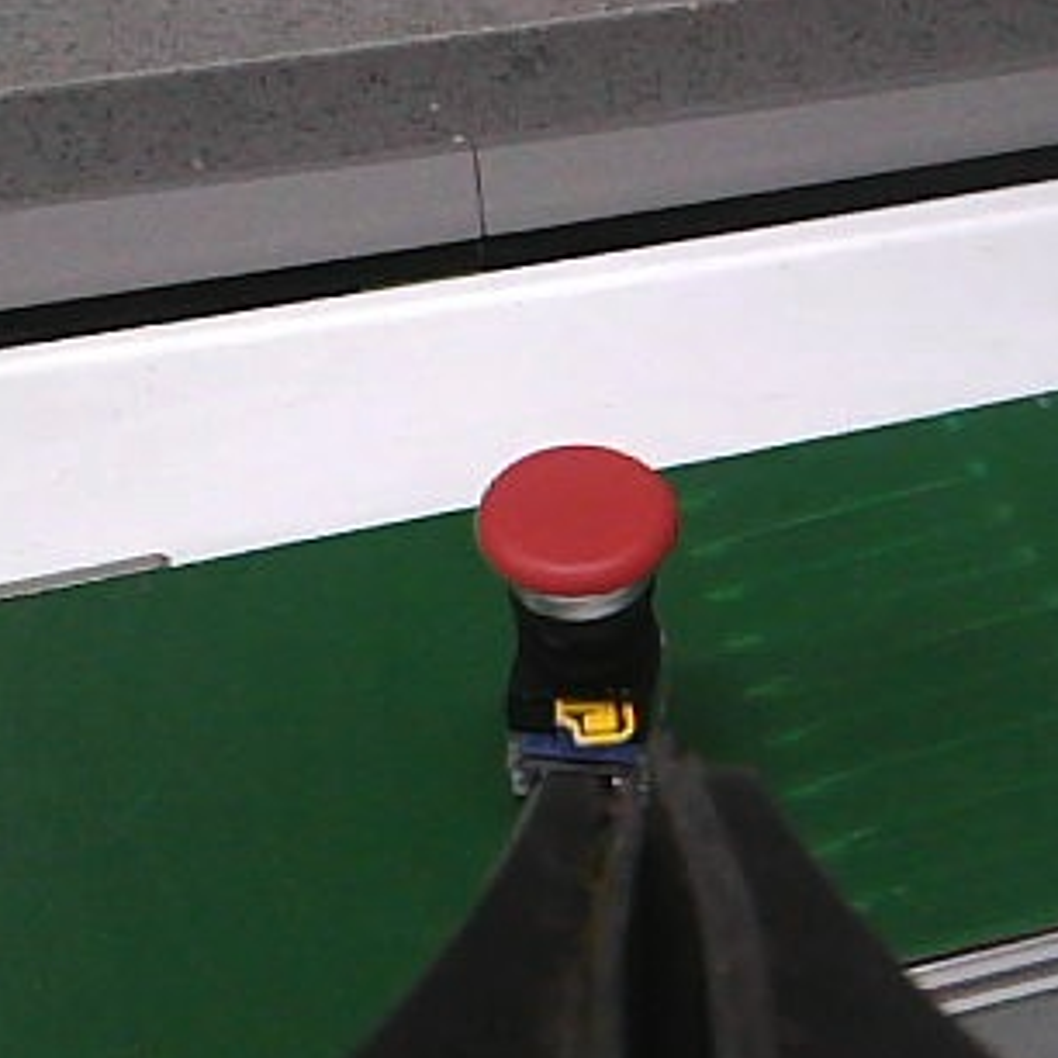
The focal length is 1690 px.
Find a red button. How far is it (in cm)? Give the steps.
Position in the image: (575, 523)
Opposite edges: (478, 522), (675, 522)
Size in the image = 675 - 478 = 197 px
True size ≈ 3.7 cm
Distance from the camera = focal length × true size / size in the image = 1690 × 3.7 / 197 = 31.7 cm
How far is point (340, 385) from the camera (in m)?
0.562
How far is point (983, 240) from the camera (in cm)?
60.7
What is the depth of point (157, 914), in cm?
34.6
